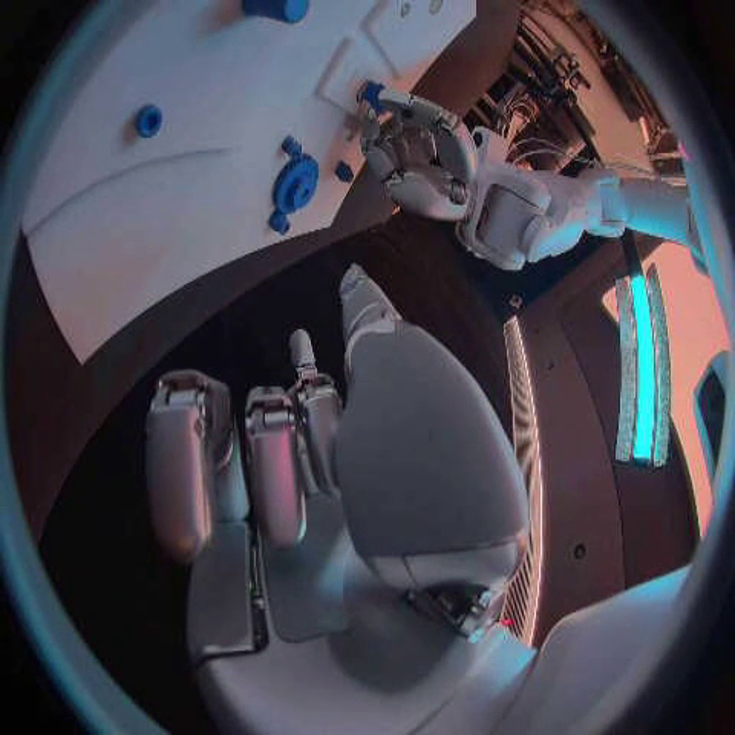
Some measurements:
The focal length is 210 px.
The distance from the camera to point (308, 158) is 7 in.
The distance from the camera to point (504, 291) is 82 in.
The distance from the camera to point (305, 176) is 7 in.
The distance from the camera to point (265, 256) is 11 in.
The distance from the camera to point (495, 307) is 85 in.
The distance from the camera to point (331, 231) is 16 in.
